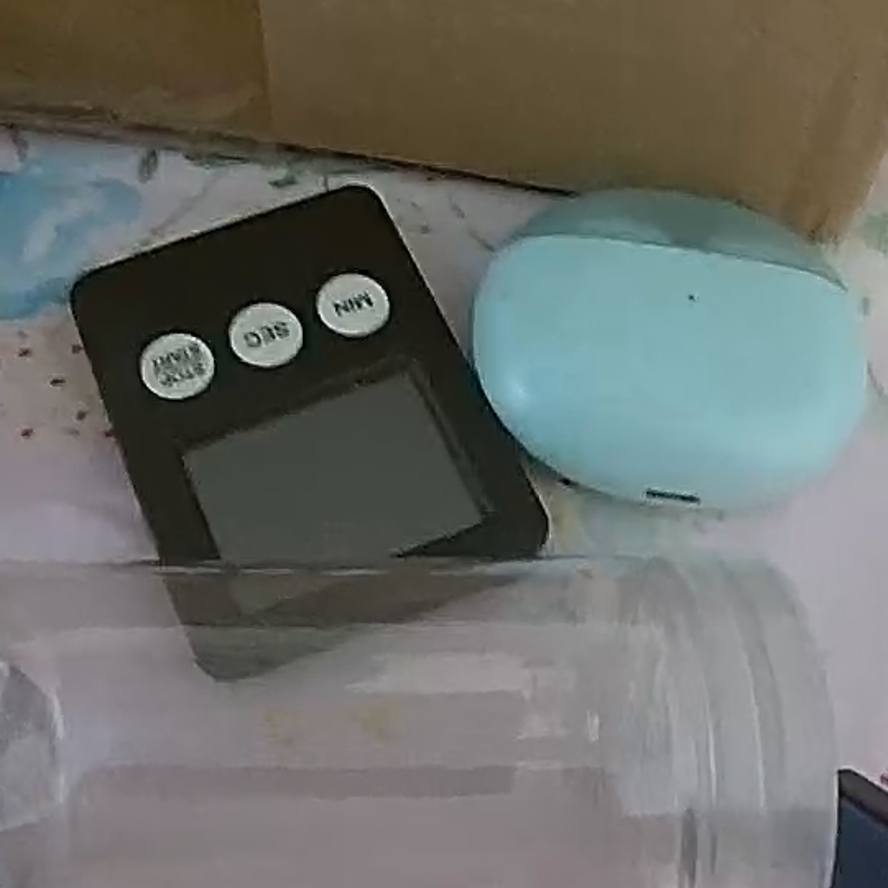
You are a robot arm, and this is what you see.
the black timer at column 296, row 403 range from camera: 17.3 cm
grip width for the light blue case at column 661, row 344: 5.8 cm
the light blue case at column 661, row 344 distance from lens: 16.6 cm
